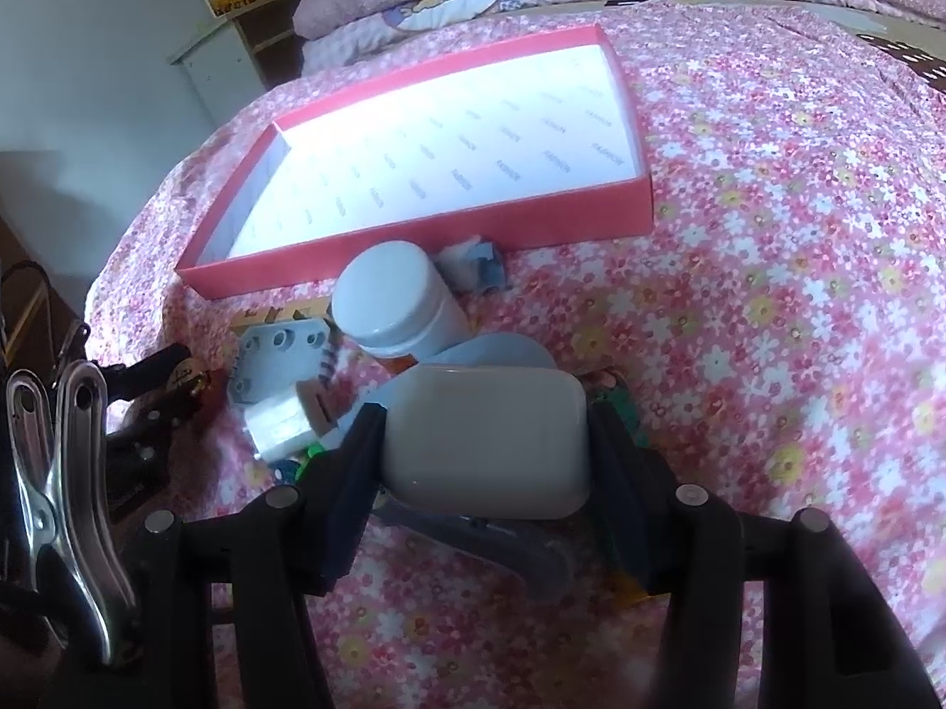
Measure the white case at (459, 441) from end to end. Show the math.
Real size ~ 5.0 cm
Opposite edges: (384, 440), (588, 444)
Size in pixels = sqrt((588 - 384)**2 + (444 - 440)**2) = 204 px
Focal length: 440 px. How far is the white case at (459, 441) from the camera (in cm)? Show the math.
Depth = focal length * real size / size in pixels = 440 * 5.0 / 204 = 10.8 cm
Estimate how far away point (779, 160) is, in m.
0.18
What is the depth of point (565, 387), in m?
0.11
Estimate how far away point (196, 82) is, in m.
1.22
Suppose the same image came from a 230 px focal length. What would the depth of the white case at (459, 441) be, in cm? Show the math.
Depth = focal length * real size / size in pixels = 230 * 5.0 / 204 = 5.6 cm
